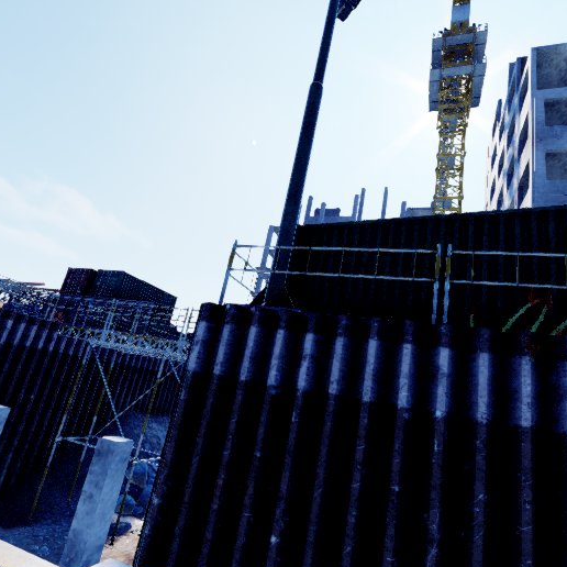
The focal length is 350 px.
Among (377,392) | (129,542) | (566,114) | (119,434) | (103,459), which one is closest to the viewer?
(377,392)

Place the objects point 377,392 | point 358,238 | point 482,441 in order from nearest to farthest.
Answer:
1. point 482,441
2. point 377,392
3. point 358,238

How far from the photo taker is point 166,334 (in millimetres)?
28621

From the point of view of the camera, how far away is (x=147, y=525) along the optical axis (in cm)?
538

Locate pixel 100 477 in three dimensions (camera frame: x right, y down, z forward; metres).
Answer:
(-4.53, 4.85, 8.88)

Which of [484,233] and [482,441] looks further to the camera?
[484,233]

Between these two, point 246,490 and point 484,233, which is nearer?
point 246,490

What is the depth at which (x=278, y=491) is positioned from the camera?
488 centimetres

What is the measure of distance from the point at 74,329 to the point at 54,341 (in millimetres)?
1088

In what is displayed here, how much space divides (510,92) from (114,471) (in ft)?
130

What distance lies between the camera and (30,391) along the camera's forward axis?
51.8 feet

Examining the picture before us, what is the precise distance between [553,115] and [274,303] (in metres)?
28.1

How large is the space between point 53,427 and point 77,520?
977 cm

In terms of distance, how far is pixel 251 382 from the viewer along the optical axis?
5.68m

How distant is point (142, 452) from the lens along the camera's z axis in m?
19.4

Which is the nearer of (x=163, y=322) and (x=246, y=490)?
(x=246, y=490)

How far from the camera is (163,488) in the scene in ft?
18.1

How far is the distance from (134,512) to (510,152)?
34993 mm

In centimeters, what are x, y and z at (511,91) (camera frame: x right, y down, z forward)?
(2040, -1702, 3081)

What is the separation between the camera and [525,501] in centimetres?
384

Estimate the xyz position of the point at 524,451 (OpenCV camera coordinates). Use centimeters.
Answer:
(295, 205, 402)

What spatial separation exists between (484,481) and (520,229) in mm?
4354

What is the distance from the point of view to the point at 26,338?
15565mm
